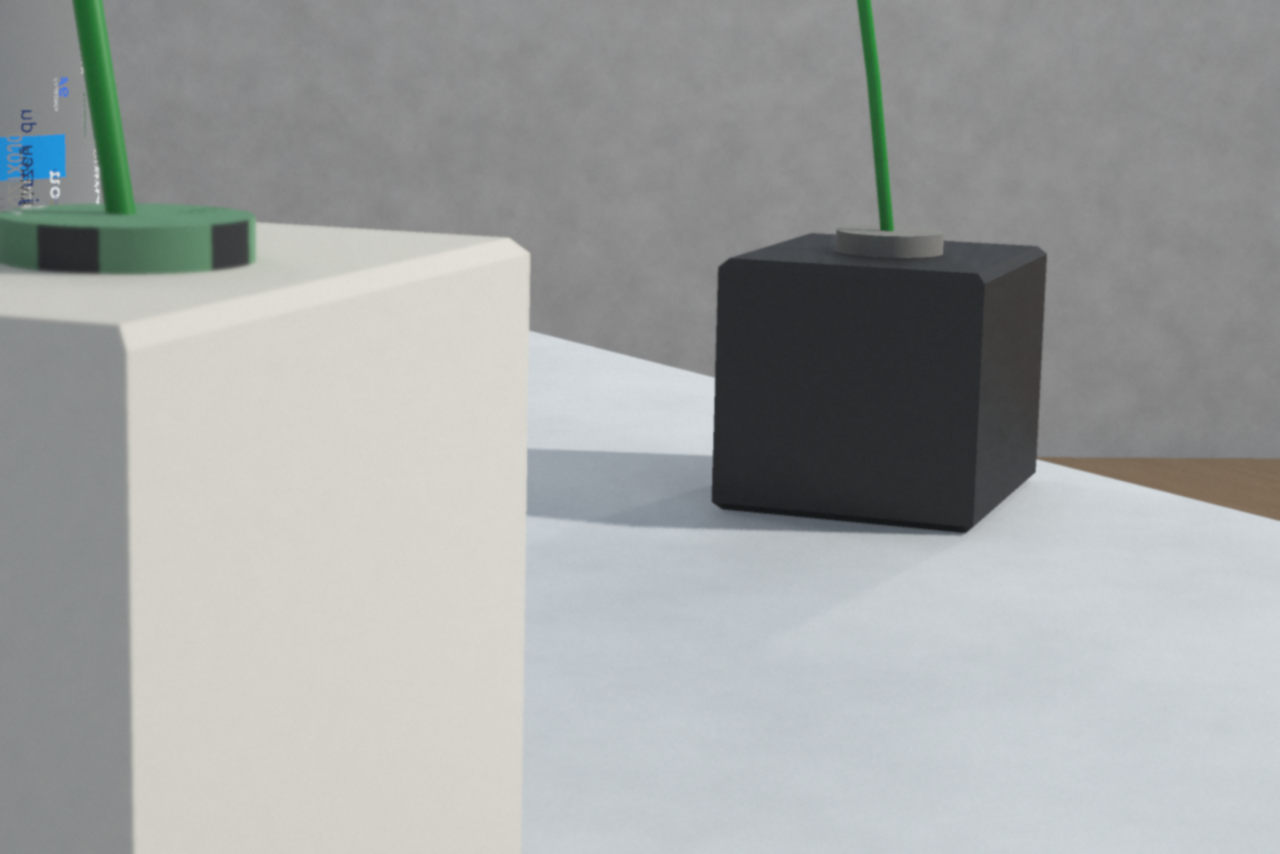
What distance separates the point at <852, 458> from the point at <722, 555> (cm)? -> 4.8 centimetres
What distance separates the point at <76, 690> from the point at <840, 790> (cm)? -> 17.4 centimetres
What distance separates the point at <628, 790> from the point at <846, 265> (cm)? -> 21.0 centimetres
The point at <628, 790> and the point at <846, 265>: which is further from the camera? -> the point at <846, 265>
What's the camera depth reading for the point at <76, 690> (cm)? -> 23.1 centimetres
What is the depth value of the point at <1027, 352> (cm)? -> 60.1 centimetres
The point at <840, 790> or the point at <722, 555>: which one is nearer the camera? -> the point at <840, 790>
